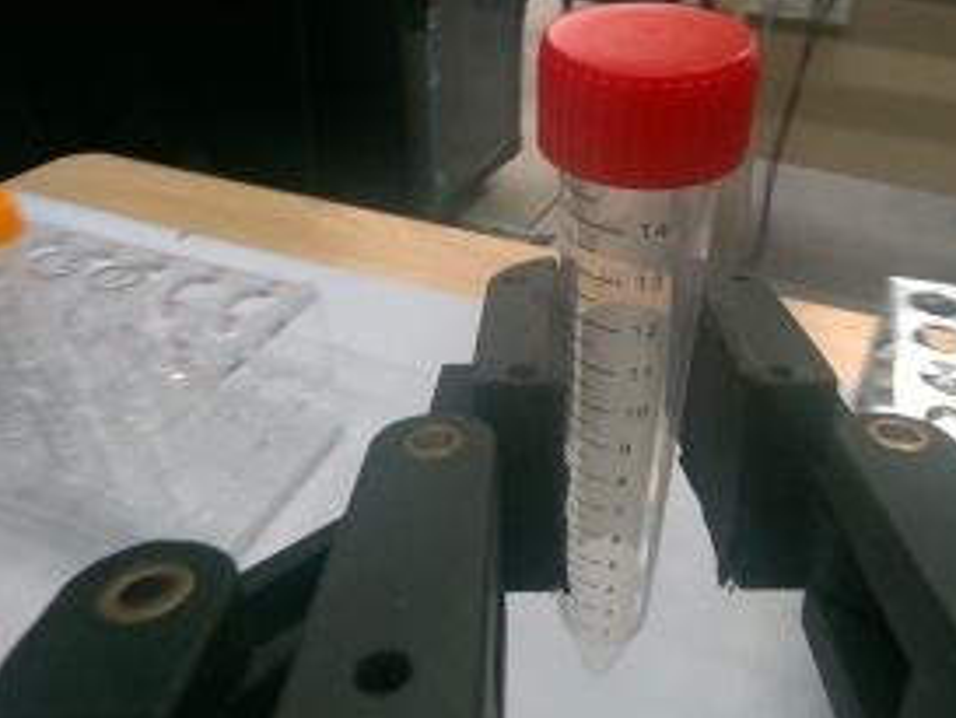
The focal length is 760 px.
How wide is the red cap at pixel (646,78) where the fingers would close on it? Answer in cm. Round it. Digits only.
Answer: 2
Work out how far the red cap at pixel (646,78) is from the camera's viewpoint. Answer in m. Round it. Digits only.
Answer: 0.06
